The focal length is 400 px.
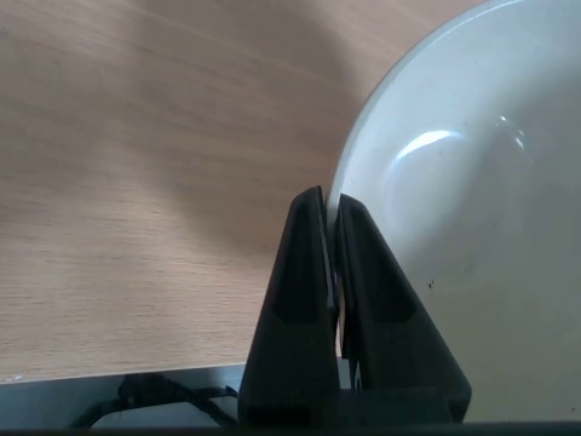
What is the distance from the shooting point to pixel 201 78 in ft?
0.543

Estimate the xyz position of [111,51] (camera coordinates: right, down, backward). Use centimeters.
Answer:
(-6.6, -6.2, -14.7)

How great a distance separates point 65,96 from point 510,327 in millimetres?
187

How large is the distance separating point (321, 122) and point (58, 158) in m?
0.118

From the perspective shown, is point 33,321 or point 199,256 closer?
point 33,321

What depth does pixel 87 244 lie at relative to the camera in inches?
5.18

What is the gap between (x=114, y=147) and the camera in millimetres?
141

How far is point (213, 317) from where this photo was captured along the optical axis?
0.151 m

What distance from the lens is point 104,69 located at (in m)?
0.144

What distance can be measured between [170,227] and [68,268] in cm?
3.6

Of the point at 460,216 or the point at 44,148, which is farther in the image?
the point at 460,216

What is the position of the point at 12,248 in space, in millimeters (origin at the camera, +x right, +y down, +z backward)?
(-84, 9, -120)

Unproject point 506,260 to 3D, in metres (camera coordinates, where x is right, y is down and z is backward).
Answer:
(0.092, 0.018, -0.164)

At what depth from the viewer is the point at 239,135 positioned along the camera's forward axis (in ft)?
0.562

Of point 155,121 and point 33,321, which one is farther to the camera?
point 155,121

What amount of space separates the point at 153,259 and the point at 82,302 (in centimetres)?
2.6

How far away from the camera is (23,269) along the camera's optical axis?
0.120m

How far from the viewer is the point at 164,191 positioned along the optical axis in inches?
5.85

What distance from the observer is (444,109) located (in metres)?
0.144

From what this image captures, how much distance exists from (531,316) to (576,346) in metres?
0.018
